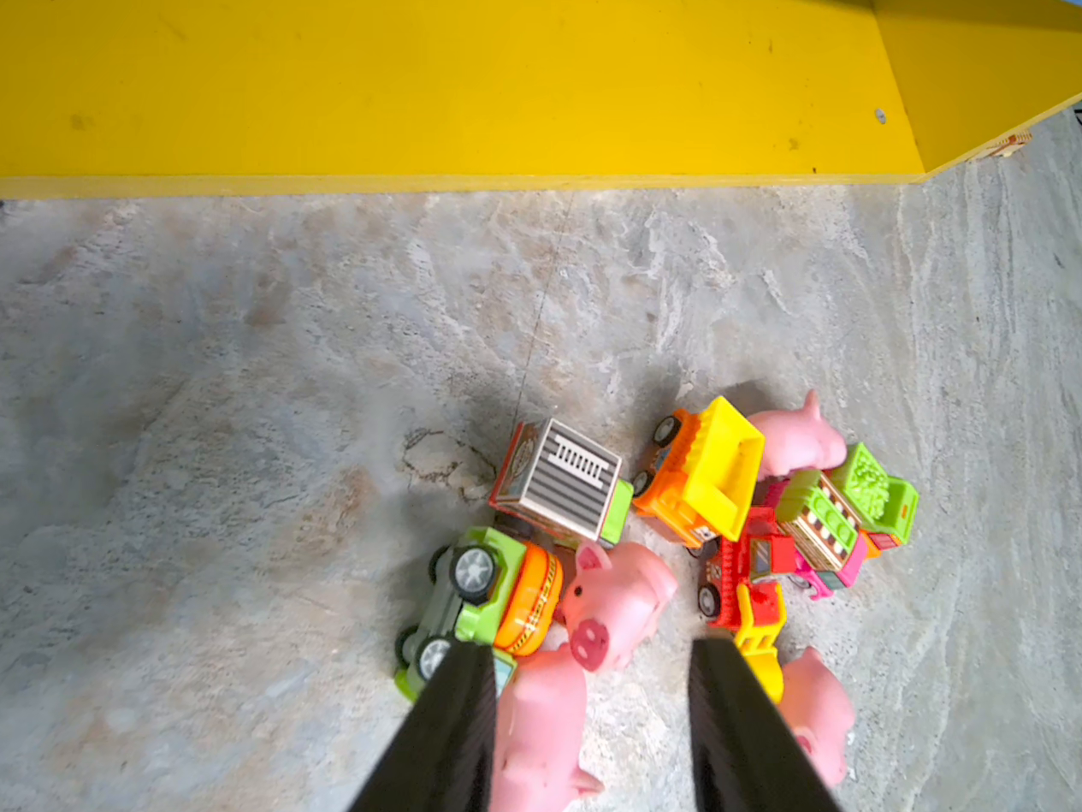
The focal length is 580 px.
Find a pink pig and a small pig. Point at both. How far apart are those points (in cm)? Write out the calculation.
Pink pig: at (622, 586), depth ~ 18.0 cm
Small pig: at (816, 708), depth ~ 21.2 cm
Difference across the image ~ 9.2 cm
Depth difference = 21.2 - 18.0 = 3.2 cm
Distance = sqrt(difference across the image**2 + depth difference**2) = sqrt(9.2**2 + 3.2**2) = 9.7 cm
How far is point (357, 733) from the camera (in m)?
0.168
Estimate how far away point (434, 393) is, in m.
0.198
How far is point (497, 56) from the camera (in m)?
0.226
